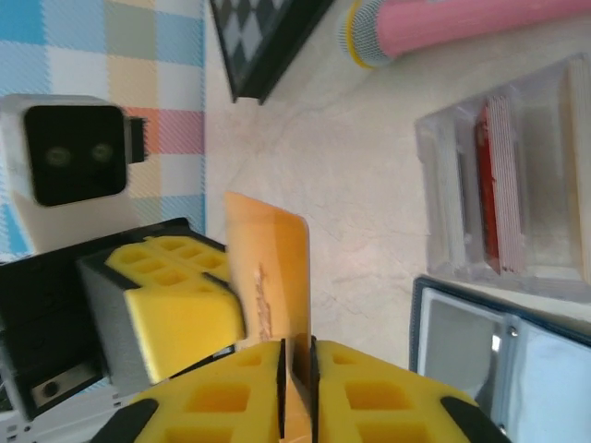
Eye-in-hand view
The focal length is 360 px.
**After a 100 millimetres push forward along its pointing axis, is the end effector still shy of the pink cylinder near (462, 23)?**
Yes

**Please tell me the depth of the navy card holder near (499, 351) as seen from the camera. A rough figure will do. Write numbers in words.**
Two hundred thirty-six millimetres

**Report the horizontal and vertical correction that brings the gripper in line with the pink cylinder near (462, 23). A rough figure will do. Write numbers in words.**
One hundred three millimetres right and eighty-five millimetres up

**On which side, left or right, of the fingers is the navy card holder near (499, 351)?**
Right

